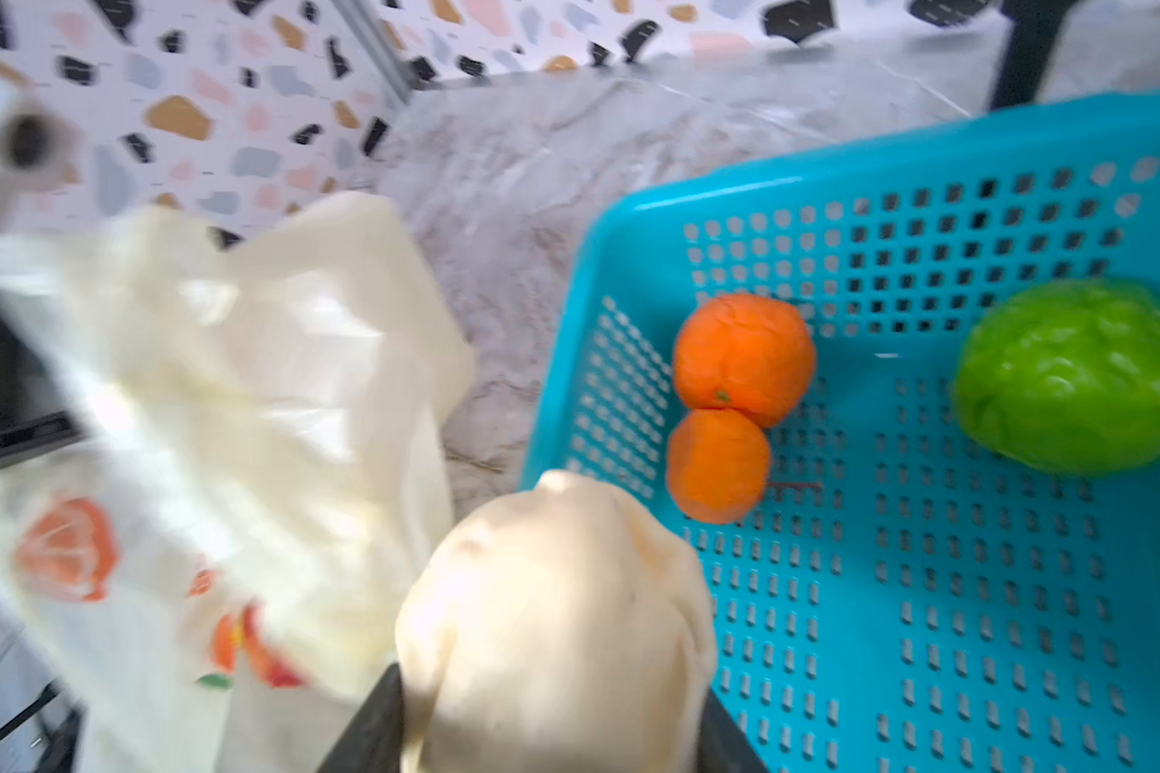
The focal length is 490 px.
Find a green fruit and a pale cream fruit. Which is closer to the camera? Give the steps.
Green fruit: at (1082, 378), depth ≈ 17.3 cm
Pale cream fruit: at (555, 639), depth ≈ 7.1 cm
Depths: 7.1 < 17.3
Answer: pale cream fruit
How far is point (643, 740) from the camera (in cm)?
7.0
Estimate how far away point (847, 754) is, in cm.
20.4
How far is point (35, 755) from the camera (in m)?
0.43
